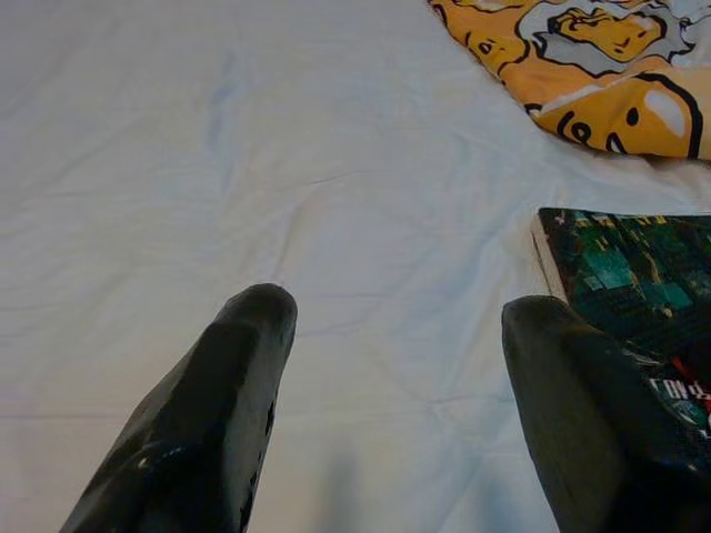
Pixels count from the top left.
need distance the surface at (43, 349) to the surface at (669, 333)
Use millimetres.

307 millimeters.

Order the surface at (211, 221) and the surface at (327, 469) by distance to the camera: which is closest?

The surface at (327, 469).

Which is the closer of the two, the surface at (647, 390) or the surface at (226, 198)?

The surface at (647, 390).

